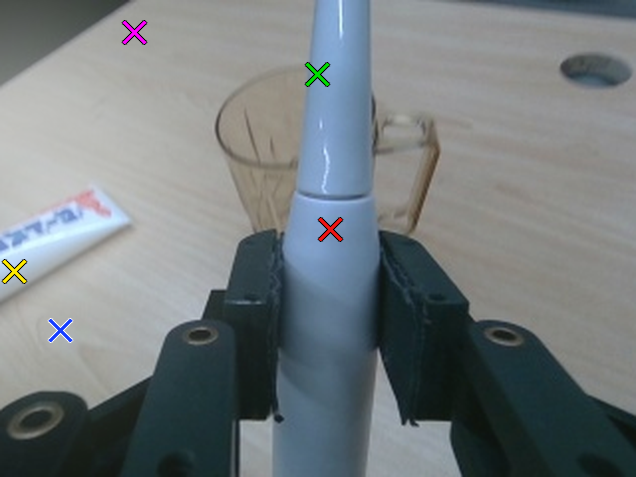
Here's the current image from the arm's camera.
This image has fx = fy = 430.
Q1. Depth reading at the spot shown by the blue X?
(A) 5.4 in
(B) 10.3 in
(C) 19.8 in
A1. B

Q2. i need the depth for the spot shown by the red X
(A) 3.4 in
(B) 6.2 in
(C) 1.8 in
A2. A

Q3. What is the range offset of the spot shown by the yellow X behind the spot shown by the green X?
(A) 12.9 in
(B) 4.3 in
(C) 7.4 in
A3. C

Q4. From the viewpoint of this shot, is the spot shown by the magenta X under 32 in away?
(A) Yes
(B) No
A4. A

